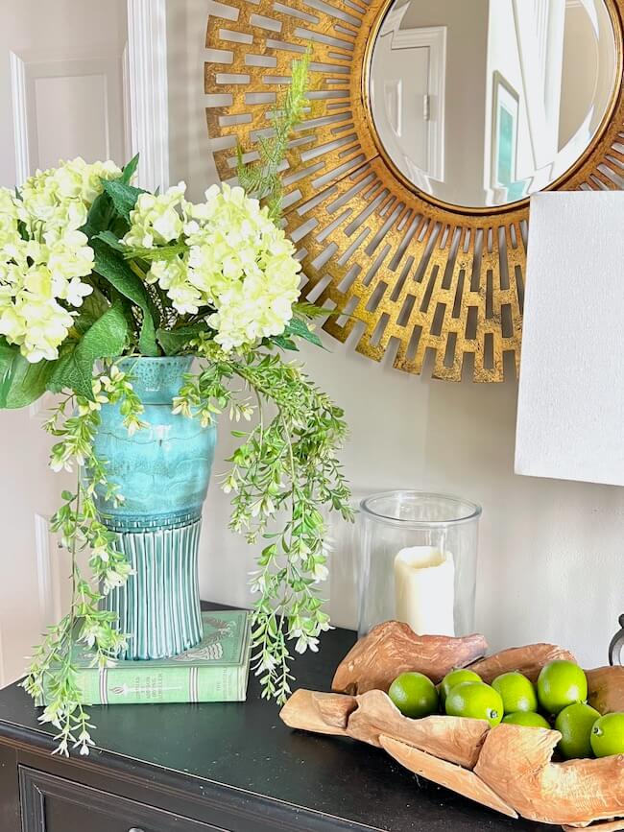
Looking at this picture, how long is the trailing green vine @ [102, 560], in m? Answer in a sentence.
Tip to tip, the trailing green vine @ [102, 560] measures about 0.37 meters.
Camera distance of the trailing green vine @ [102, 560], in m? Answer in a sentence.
In this image, the depth of the trailing green vine @ [102, 560] is roughly 1.26 meters.
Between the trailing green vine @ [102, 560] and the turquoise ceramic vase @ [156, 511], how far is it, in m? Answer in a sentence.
The Euclidean distance from the turquoise ceramic vase @ [156, 511] to the trailing green vine @ [102, 560] measures 0.11 meters.
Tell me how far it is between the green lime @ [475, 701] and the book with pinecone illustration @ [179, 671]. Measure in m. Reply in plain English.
Straight-line distance, the green lime @ [475, 701] to the book with pinecone illustration @ [179, 671]: 0.33 meters.
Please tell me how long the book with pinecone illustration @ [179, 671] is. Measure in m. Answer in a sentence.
The length of the book with pinecone illustration @ [179, 671] is about 0.22 meters.
